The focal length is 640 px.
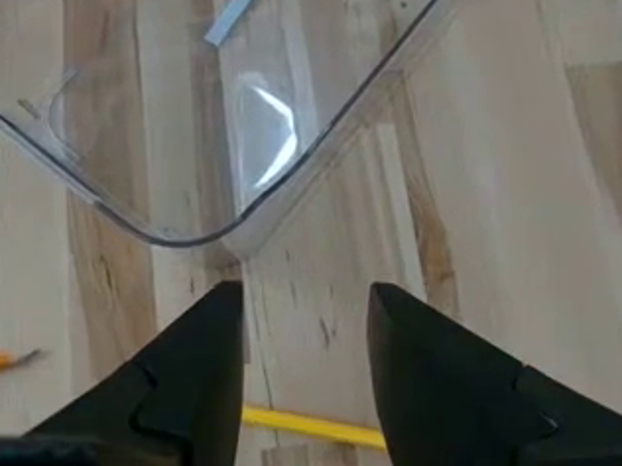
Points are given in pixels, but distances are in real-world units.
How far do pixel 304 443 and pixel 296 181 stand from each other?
0.129 metres

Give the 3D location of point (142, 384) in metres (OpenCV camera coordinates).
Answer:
(-0.019, 0.017, 0.069)

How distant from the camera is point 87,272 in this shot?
0.320 meters

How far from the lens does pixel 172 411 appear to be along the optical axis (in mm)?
64

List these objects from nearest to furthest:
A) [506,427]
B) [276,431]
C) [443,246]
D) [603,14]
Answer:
[506,427] → [276,431] → [443,246] → [603,14]

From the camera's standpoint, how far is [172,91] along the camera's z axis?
344 millimetres

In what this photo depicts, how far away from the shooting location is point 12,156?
333mm

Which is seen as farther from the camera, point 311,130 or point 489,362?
point 311,130

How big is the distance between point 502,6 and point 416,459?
0.327m

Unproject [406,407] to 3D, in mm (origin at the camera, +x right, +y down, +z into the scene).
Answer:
(13, 24, 89)

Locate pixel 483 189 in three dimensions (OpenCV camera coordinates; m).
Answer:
(0.087, -0.023, 0.333)

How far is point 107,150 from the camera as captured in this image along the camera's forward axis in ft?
1.100

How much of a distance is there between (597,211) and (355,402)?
0.155m

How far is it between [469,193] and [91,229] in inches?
7.71

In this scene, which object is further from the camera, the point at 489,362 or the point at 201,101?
the point at 201,101

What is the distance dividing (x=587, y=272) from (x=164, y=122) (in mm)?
229

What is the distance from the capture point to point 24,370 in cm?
30.7

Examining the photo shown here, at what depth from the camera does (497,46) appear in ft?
1.158

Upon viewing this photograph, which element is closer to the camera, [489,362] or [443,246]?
[489,362]

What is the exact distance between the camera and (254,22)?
355 millimetres

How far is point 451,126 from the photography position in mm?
341

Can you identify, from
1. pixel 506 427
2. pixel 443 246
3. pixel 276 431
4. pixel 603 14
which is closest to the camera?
pixel 506 427

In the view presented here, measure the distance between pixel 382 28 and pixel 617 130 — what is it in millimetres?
134
